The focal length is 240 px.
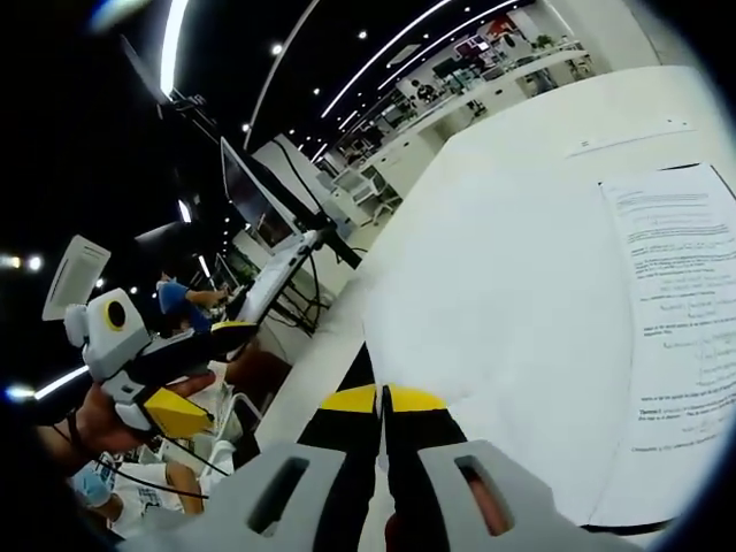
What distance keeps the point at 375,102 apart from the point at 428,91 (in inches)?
49.04

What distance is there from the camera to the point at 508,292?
0.647ft

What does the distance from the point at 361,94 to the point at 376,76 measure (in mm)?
587

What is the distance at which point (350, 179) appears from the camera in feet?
9.914

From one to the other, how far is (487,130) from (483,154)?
0.233 metres

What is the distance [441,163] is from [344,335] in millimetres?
581

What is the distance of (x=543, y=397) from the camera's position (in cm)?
11.4

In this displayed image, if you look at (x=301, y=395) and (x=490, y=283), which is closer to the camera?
(x=490, y=283)

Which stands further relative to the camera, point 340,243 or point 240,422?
point 240,422

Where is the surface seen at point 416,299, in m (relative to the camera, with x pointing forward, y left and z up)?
(0.300, -0.050, -0.023)

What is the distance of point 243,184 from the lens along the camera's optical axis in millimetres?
390

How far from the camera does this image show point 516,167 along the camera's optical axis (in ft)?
1.096

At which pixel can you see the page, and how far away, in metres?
[506,288], 0.203 metres

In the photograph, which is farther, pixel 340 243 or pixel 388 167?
pixel 388 167

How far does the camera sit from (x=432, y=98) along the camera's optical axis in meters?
4.055

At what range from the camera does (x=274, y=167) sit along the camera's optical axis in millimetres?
3926

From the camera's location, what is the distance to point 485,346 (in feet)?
0.587

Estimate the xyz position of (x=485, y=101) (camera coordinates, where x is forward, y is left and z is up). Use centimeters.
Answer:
(153.1, -94.9, 156.3)
